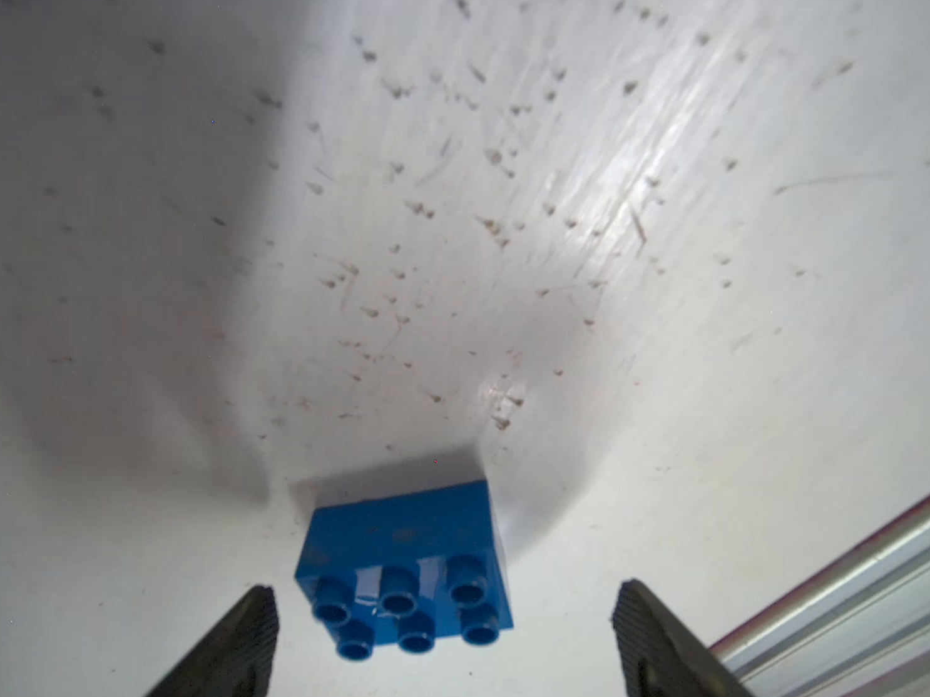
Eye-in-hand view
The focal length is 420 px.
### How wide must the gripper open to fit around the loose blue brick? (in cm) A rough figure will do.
5

